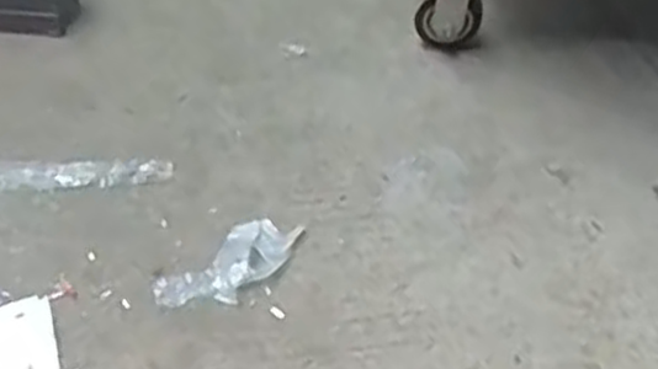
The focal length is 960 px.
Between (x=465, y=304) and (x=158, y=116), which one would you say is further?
(x=158, y=116)

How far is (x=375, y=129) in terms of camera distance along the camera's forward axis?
1329mm

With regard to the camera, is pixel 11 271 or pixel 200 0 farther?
pixel 200 0

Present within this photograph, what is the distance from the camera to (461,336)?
3.455ft

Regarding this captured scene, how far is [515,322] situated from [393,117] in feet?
1.264

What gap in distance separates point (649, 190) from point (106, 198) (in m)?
0.693

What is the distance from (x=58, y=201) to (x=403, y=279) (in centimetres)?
45.2

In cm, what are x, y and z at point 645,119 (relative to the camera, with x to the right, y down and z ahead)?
(42.3, -8.4, 135.8)

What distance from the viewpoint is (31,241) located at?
3.741 feet

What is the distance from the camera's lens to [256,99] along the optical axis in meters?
1.388

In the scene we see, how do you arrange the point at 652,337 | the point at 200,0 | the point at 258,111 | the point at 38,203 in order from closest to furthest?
1. the point at 652,337
2. the point at 38,203
3. the point at 258,111
4. the point at 200,0

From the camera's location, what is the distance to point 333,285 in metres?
1.102

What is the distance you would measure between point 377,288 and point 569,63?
540 mm

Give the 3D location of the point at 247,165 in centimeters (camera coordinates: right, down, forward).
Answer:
(-11.1, -2.5, 128.6)

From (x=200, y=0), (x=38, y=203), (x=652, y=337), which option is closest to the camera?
(x=652, y=337)

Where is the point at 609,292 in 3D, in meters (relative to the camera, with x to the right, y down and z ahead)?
(0.315, 0.124, 1.118)

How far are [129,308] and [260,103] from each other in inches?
16.63

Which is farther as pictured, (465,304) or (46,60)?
(46,60)

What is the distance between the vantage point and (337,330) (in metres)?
1.058

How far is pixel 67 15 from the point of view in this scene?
149.3cm

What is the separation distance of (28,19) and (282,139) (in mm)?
453

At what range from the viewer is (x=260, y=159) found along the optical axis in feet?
4.227

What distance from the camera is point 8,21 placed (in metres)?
1.449
